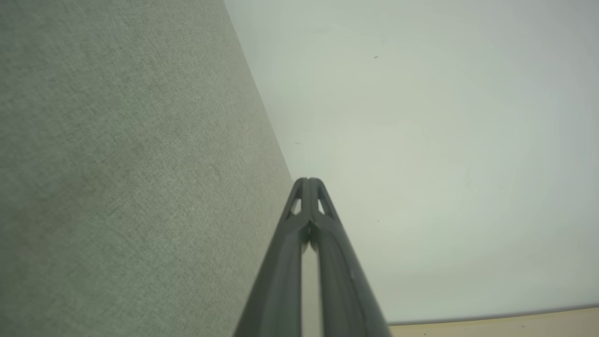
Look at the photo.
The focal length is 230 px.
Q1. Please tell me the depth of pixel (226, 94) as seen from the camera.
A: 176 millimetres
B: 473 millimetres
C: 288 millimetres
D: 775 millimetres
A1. C

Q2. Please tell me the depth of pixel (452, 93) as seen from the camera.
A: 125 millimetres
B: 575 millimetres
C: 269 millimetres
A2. B

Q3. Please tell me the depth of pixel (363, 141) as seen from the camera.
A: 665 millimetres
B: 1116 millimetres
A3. A

